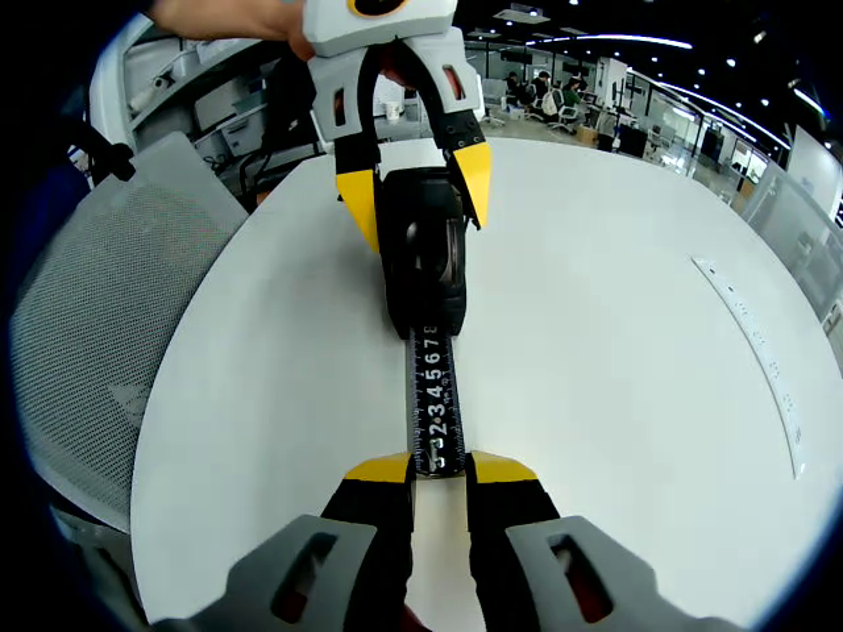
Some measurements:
What's the depth of the black tape measure at (x=435, y=400) in this frame?
Answer:
13.1 centimetres
Is the black tape measure at (x=435, y=400)'s width under 1 centimetre? (yes/no)
Answer:
no
